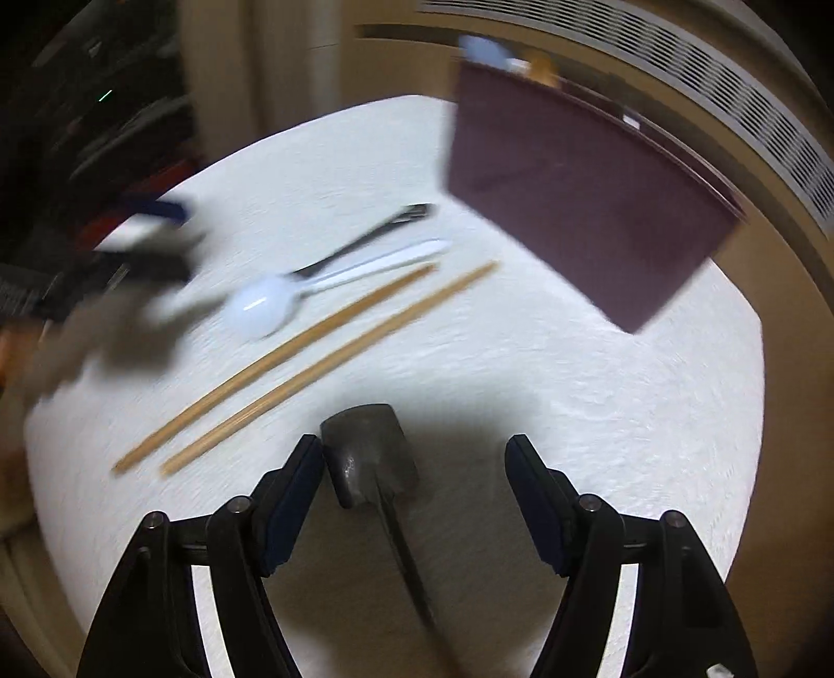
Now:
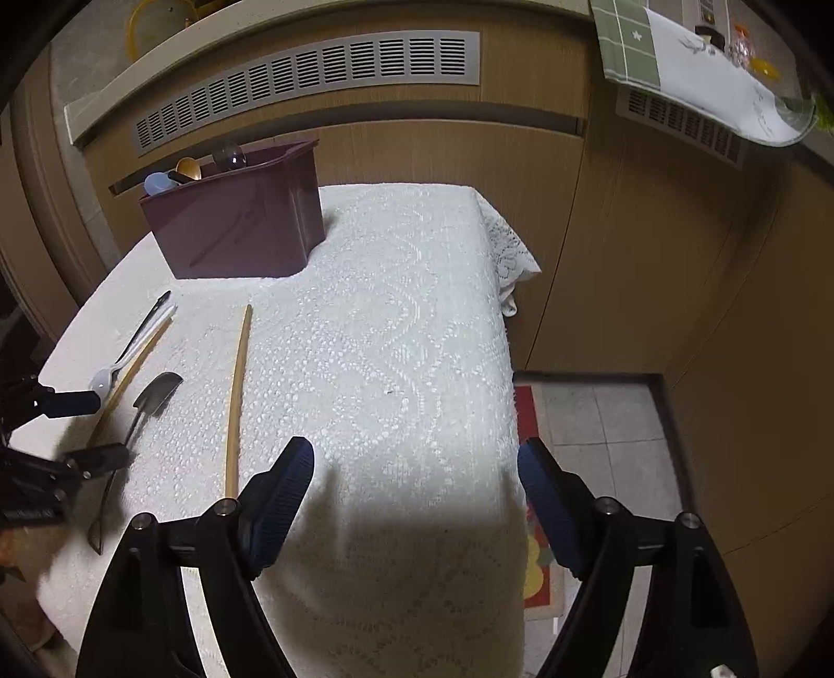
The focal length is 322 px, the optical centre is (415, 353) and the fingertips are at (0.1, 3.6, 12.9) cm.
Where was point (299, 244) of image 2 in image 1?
[656, 304]
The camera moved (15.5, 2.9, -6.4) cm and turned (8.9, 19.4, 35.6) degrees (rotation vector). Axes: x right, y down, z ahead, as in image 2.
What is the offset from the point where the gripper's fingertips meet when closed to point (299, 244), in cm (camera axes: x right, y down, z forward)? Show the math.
Same point in image 1: (656, 304)
Lens distortion: too large to triangulate
Depth by eye ~ 25.2 cm
Right of the camera ~ -10.0 cm
Down from the camera ~ -9.3 cm
Offset = (right, down, depth) - fingertips = (-10.0, -9.3, 25.2) - (0.1, 3.6, 12.9) = (-10.1, -12.9, 12.3) cm
Would the fingertips close on that exact spot? no
